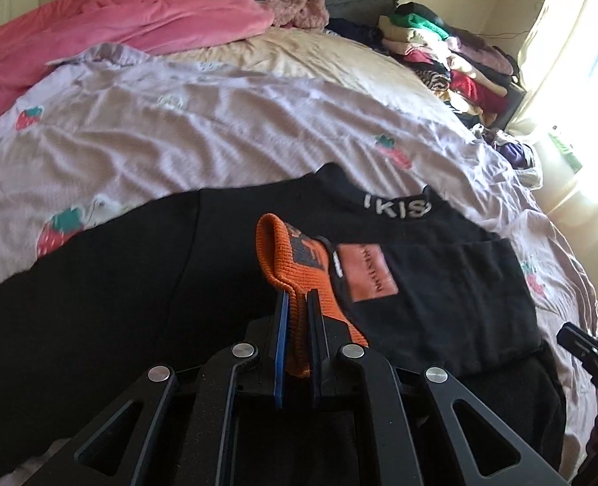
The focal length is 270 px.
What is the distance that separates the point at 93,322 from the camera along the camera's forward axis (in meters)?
0.116

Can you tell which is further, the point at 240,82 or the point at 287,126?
the point at 240,82

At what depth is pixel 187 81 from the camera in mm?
325

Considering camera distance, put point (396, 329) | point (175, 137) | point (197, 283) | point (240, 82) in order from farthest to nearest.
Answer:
point (240, 82), point (175, 137), point (396, 329), point (197, 283)

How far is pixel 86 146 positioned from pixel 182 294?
0.681 ft

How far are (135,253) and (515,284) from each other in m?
0.392

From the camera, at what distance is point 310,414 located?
0.126 metres

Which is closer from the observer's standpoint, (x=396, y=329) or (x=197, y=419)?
(x=197, y=419)

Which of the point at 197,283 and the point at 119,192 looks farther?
the point at 119,192

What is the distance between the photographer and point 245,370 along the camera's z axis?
0.070 meters

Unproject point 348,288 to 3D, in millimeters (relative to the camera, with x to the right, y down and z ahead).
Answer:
(35, 33, 190)

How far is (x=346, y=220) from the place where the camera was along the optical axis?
229 millimetres

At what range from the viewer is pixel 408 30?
1.113 m

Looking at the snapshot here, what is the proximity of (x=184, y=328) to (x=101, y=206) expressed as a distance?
0.412ft

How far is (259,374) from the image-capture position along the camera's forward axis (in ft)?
0.226

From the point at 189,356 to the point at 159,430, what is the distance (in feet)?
0.290

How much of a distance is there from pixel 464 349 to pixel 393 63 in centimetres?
134.4

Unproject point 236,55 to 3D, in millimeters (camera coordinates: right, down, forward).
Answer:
(-157, -465, 543)

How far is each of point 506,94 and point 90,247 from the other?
6.945 feet

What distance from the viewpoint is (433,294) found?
20.9 centimetres

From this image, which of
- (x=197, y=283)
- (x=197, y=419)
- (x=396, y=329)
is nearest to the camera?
(x=197, y=419)

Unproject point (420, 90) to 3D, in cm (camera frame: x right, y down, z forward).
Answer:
(46.0, -56.9, 82.6)

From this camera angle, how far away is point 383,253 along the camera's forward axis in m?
0.219
